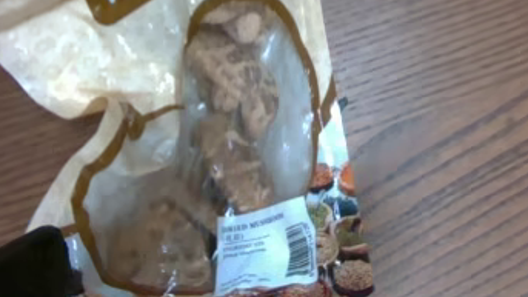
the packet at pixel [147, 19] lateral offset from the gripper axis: Left: 7.7 cm.
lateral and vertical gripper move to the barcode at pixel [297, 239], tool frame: Left: 1.1 cm, down: 8.5 cm.
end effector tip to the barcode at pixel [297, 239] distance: 12.7 cm.
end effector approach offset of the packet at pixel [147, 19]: 13.7 cm.
